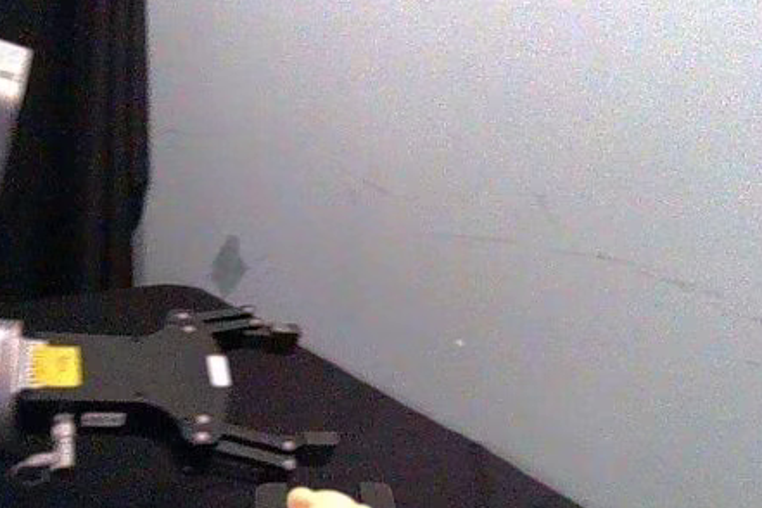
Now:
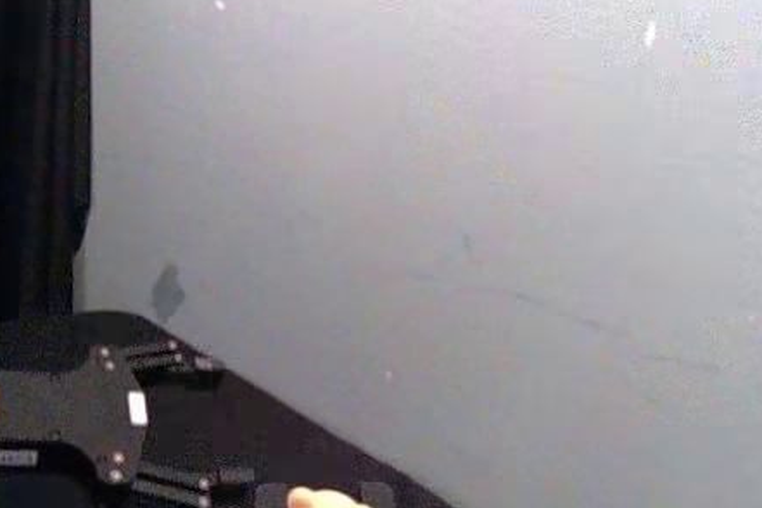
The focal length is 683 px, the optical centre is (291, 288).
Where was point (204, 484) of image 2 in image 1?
[289, 446]
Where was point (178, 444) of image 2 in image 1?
[247, 414]
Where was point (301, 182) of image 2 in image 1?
[365, 148]
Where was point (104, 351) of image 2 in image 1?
[182, 315]
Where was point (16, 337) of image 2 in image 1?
[82, 311]
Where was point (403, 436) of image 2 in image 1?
[475, 404]
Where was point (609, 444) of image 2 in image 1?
[699, 410]
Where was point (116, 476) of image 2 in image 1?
[202, 436]
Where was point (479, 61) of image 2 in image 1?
[556, 12]
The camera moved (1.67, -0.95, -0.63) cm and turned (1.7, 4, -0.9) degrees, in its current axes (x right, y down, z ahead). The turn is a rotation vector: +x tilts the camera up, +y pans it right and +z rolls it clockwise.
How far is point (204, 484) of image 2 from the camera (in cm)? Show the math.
Match in image 1: (289, 446)
Lens distortion: small
Corrected for the turn = (289, 446) rotated by (-1.7, -4, 0.9) degrees = (238, 468)
Parallax in x = 238 - 204 = 34 px
Pixels from centre = 238 - 291 = -53 px
Depth = (focal length × move right - pixels from centre × move ahead) / parallax = (683 × 1.67 - (-53) × (-0.63)) / 34 = (1140.61 - 33.39) / 34 = 1107.22 / 34 = 32.6 cm
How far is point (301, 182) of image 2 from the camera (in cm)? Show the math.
Match in image 1: (365, 148)
Lens distortion: small
Corrected for the turn = (365, 148) rotated by (-1.7, -4, 0.9) degrees = (319, 170)
Parallax in x = 319 - 301 = 18 px
Pixels from centre = 319 - 291 = 28 px
Depth = (focal length × move right - pixels from centre × move ahead) / parallax = (683 × 1.67 - 28 × (-0.63)) / 18 = (1140.61 - (-17.64)) / 18 = 1158.25 / 18 = 64.3 cm
